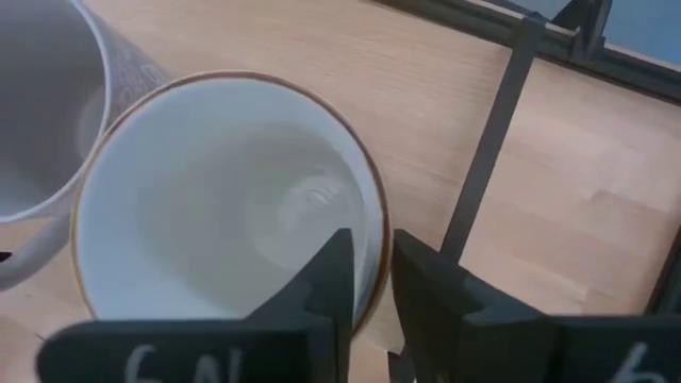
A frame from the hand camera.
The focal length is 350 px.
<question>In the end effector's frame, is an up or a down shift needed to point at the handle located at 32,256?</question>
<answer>down</answer>
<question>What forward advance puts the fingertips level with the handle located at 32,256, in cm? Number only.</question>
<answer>5.3</answer>
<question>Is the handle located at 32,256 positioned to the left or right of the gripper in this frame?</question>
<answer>left</answer>
